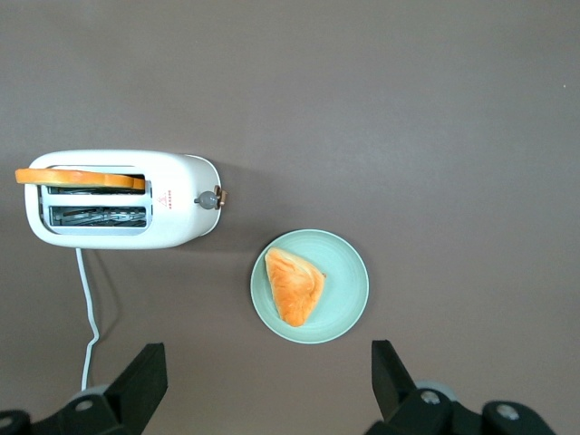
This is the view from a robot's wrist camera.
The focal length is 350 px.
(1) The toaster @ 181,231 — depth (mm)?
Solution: The camera is 451 mm from the toaster @ 181,231.
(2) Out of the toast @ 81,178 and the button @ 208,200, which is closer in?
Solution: The closer one is the toast.
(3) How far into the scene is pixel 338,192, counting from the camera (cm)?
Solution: Roughly 59.4 cm.
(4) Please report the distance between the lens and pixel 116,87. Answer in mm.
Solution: 586 mm.
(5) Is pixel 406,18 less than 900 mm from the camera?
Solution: yes
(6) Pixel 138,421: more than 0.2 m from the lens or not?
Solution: no
